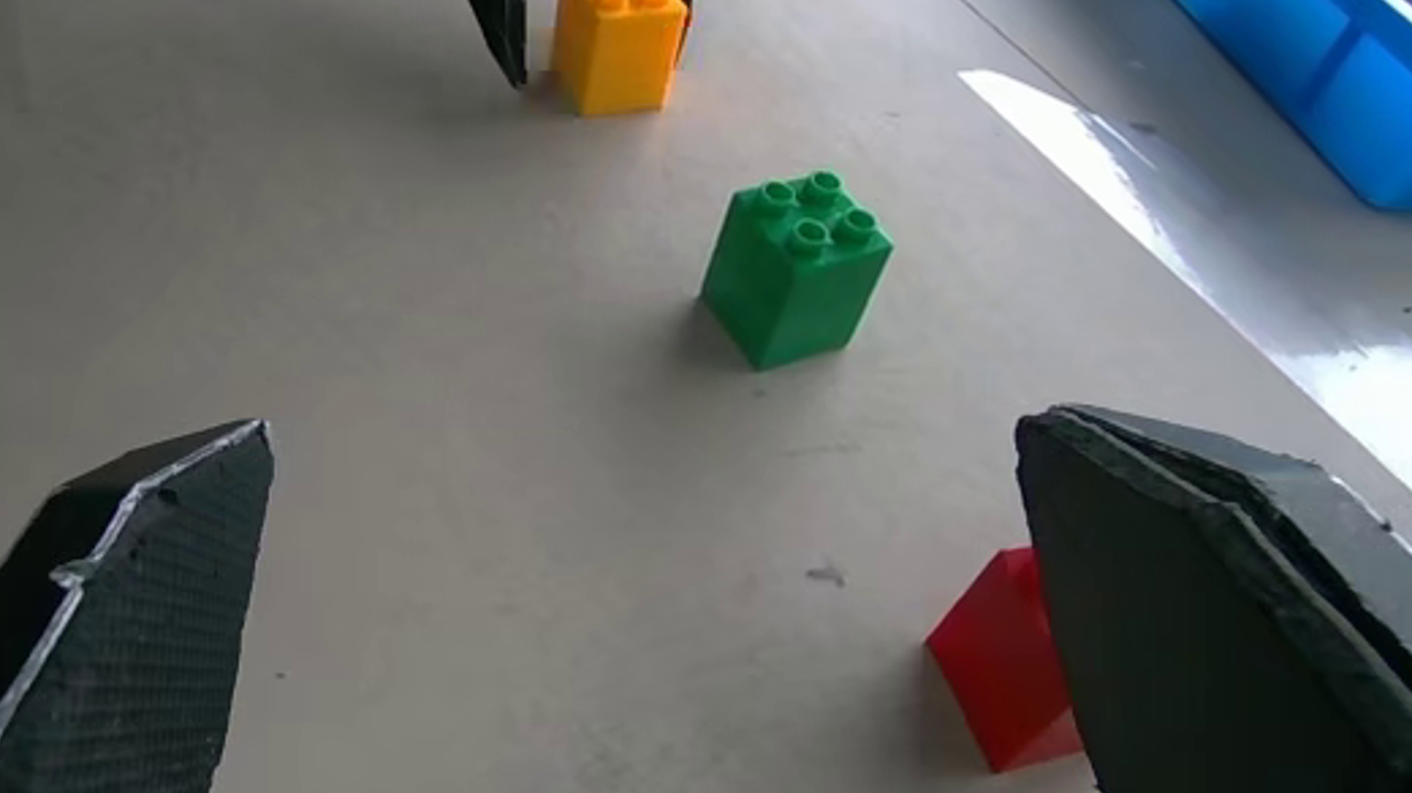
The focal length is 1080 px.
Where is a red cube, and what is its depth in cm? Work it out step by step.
Location: (1011, 661)
Edge pixels: (976, 578), (1021, 766)
Apparent size = √((1021 − 976)² + (766 − 578)²) = 193 px
Real size ≈ 3.6 cm
Depth = focal length × real size / apparent size = 1080 × 3.6 / 193 = 20.1 cm
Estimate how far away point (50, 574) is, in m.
0.068
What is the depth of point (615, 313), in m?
0.283
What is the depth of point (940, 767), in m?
0.207
